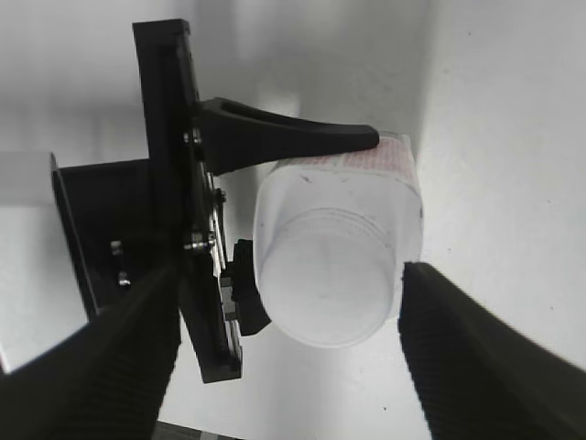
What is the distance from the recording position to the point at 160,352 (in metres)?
0.105

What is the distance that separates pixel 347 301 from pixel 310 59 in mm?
145

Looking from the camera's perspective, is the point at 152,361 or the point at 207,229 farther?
the point at 207,229

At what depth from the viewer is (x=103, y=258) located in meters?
0.158

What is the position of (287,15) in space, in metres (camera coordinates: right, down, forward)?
(-0.004, -0.093, 0.223)

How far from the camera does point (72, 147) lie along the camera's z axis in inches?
10.83

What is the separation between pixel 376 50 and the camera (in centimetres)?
22.0

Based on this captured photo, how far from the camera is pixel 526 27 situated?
20.3 centimetres

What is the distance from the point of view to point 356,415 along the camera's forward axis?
0.301 m

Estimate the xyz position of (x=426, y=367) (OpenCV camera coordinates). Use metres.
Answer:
(0.030, 0.037, 0.103)

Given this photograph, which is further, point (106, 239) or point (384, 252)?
point (106, 239)

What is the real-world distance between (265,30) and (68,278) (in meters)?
0.166

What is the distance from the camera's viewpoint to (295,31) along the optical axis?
0.225 meters

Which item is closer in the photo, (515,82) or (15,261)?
(15,261)

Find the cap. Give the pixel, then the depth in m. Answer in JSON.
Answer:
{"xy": [326, 284], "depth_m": 0.123}

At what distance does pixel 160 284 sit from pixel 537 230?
20.3 cm

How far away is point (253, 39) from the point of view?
0.759ft

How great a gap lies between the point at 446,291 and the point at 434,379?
1.9 cm
